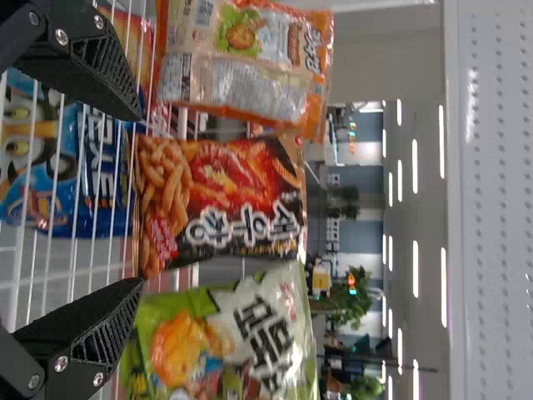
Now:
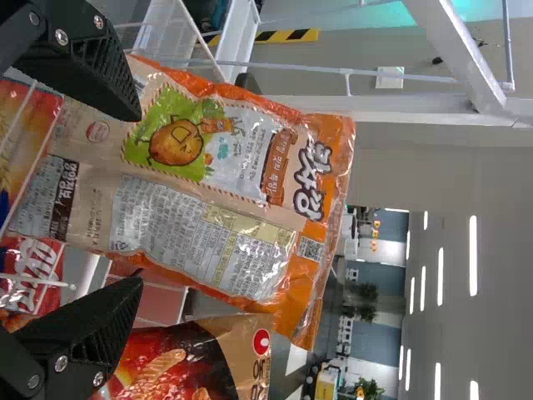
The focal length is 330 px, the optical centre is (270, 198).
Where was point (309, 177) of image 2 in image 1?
[311, 49]
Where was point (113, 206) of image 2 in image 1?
[213, 77]
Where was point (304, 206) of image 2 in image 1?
[311, 65]
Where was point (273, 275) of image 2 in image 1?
[300, 105]
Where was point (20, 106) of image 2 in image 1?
[132, 28]
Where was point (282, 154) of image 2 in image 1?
[295, 37]
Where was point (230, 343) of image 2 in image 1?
[284, 140]
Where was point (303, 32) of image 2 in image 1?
out of view
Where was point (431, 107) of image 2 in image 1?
out of view
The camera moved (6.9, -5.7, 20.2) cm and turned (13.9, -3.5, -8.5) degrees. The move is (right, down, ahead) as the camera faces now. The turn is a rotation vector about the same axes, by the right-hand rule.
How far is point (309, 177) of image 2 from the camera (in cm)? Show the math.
Match in image 1: (311, 49)
Lens distortion: small
With the camera's turn undone = (311, 49) rotated by (-13.9, 3.5, 8.5) degrees = (343, 145)
Disparity in x = 343 − 309 = 34 px
Pixels from centre = 343 − 270 = 73 px
Depth = (focal length × move right − pixels from centre × move ahead) ÷ disparity = (330 × 6.9 − 73 × 20.2) ÷ 34 = (2277 − 1474.6) ÷ 34 = 802.4 ÷ 34 = 23.6 cm
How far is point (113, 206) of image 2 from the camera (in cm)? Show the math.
Match in image 1: (213, 77)
Lens distortion: small
With the camera's turn undone = (213, 77) rotated by (-13.9, 3.5, 8.5) degrees = (248, 157)
Disparity in x = 248 − 113 = 135 px
Pixels from centre = 248 − 270 = -22 px
Depth = (focal length × move right − pixels from centre × move ahead) ÷ disparity = (330 × 6.9 − (-22) × 20.2) ÷ 135 = (2277 − (-444.4)) ÷ 135 = 2721.4 ÷ 135 = 20.2 cm
